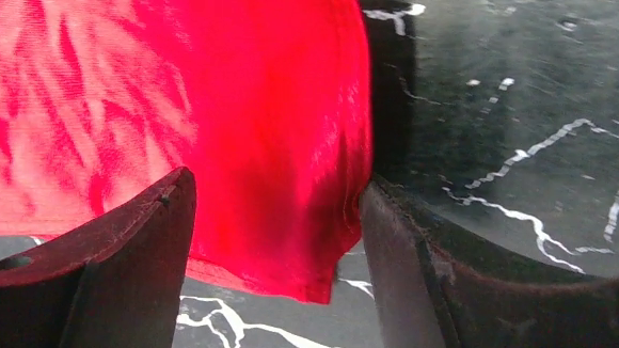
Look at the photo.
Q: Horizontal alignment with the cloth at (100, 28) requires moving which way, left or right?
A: left
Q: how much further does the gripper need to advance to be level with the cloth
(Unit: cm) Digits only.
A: 5.1
